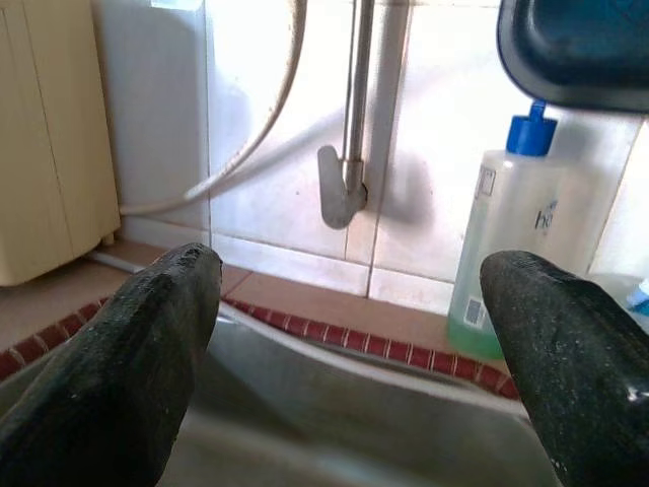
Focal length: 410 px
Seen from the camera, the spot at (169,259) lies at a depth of 8 centimeters.
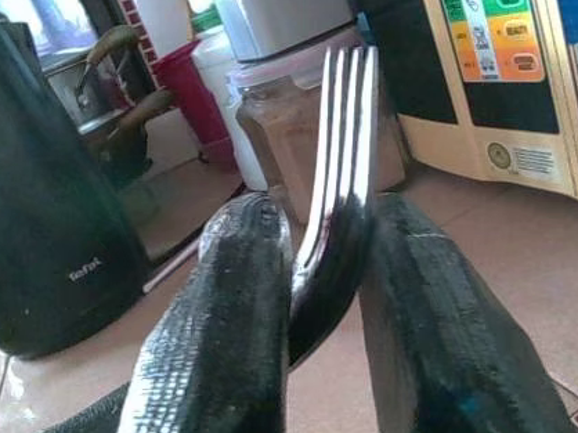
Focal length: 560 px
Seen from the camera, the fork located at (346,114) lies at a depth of 9 centimeters.
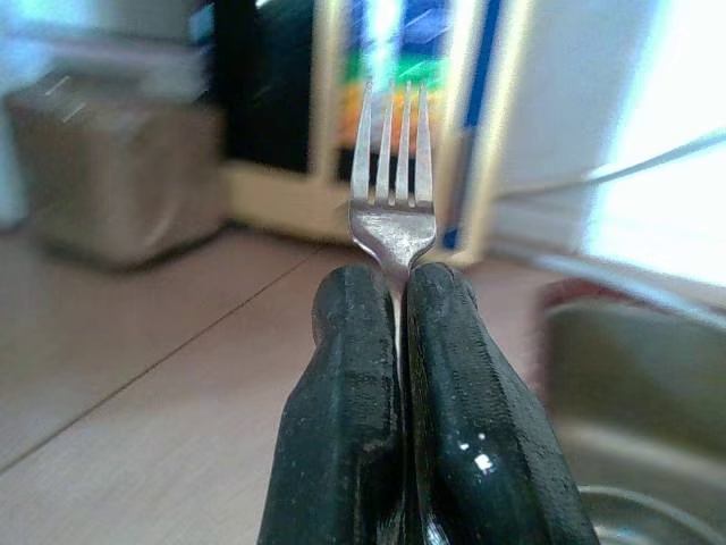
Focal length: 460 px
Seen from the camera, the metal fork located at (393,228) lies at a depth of 12 centimeters.
